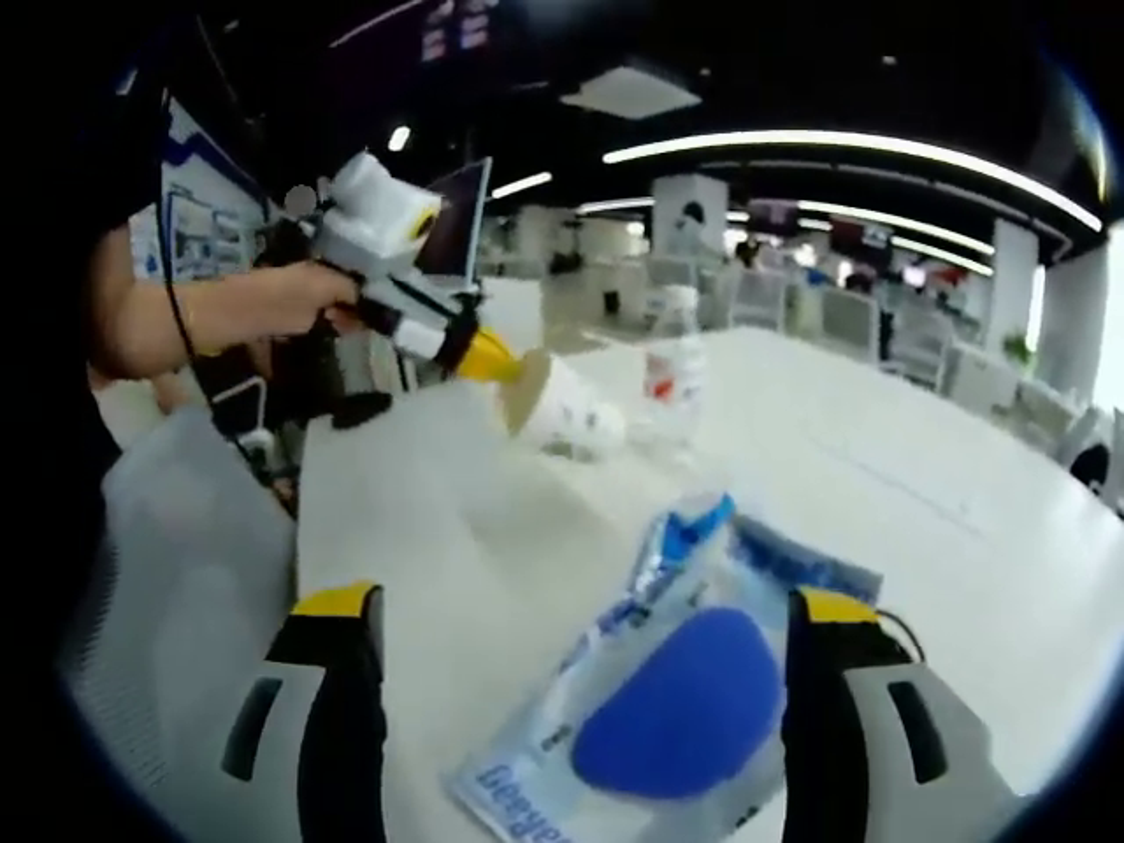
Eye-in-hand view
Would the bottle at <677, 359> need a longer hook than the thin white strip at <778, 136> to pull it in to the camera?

no

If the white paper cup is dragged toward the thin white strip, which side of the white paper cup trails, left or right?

left

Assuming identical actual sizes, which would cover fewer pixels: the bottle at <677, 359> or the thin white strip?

the thin white strip

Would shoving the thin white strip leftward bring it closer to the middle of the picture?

yes

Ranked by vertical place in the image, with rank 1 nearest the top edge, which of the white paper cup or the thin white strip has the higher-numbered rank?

the white paper cup

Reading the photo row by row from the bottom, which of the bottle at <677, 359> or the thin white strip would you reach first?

the bottle

